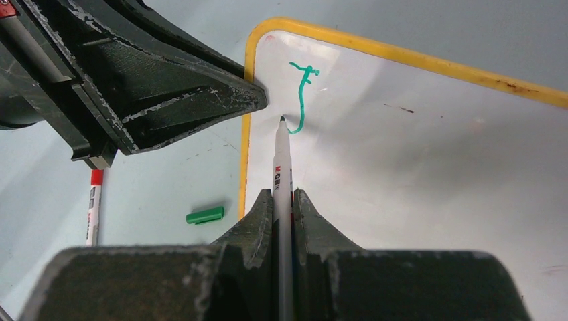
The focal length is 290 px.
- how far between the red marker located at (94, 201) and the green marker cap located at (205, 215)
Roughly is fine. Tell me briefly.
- That's roughly 134 mm.
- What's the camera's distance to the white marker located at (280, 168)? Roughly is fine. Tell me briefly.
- Roughly 147 mm from the viewpoint.
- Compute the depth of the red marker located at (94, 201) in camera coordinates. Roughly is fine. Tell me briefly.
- 326 mm or so.
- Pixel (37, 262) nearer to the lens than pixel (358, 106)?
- No
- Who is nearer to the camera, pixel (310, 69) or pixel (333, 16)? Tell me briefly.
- Pixel (310, 69) is the nearer one.
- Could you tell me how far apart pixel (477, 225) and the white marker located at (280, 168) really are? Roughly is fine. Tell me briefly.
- Around 135 mm, point to point.
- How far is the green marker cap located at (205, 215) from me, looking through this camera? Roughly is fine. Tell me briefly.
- Roughly 310 mm from the viewpoint.
